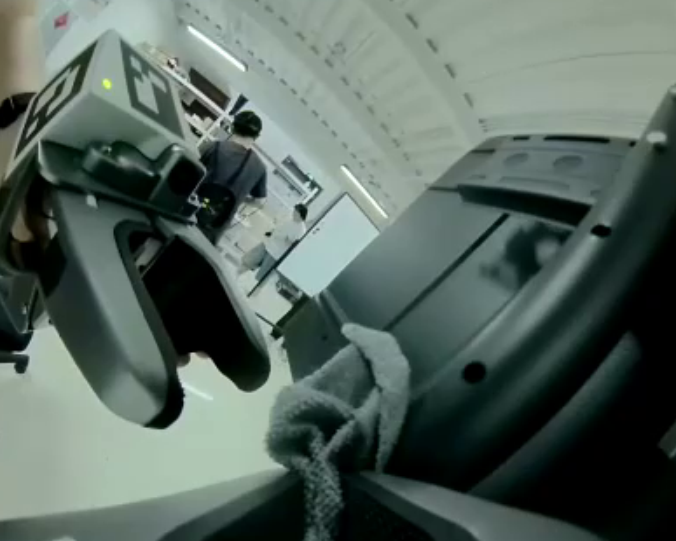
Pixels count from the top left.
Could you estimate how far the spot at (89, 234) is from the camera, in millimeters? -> 76
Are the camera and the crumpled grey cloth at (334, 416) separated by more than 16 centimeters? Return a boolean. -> false
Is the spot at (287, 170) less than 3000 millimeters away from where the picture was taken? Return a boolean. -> false
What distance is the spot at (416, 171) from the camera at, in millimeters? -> 3656
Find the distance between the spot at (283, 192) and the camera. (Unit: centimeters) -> 482.6
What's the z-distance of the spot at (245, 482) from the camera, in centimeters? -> 7.0
